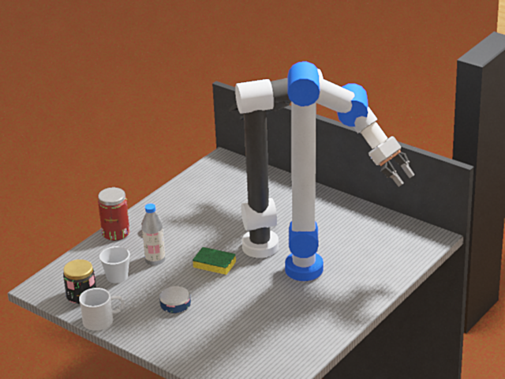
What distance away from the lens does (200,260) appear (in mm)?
3803

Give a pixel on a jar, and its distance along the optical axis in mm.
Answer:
(78, 279), 3653 mm

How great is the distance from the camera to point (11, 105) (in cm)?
631.5

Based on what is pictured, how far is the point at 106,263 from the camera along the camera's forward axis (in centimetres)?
372.8

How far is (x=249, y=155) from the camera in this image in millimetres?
3687

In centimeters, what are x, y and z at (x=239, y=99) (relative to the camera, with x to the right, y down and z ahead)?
(-3.5, -24.2, 359.4)

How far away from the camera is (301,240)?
368.0 centimetres

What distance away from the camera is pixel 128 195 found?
18.430 feet

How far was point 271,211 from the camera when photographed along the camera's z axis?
3.793 m

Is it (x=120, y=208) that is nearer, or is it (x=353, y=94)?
(x=353, y=94)

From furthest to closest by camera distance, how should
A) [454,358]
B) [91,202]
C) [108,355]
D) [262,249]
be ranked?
[91,202] > [108,355] > [454,358] > [262,249]

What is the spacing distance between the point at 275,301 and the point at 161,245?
1.251 feet

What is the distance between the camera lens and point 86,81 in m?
6.486

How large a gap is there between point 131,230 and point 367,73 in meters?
2.702

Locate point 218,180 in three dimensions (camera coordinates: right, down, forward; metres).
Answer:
(-0.105, -0.029, 4.209)

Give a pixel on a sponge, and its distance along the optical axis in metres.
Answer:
[214,260], 3.797 metres

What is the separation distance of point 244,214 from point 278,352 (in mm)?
485

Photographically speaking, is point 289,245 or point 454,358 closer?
point 289,245

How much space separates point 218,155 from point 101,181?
1479 millimetres
